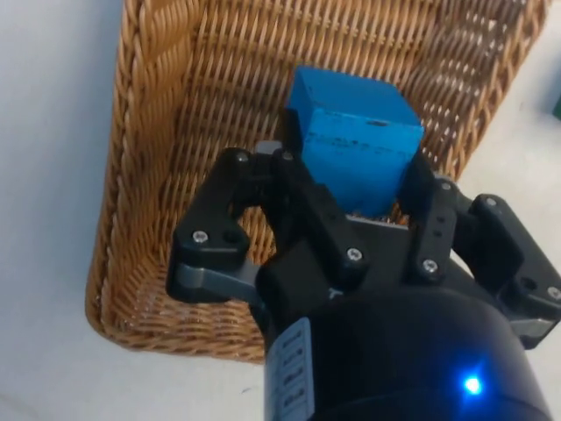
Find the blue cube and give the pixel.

(356,132)

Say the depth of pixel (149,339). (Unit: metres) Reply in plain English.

About 0.342m.

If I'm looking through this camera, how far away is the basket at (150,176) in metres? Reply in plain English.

I'd estimate 0.314m.

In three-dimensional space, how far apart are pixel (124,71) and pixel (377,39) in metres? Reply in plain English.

Straight line: 0.142m.

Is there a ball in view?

no

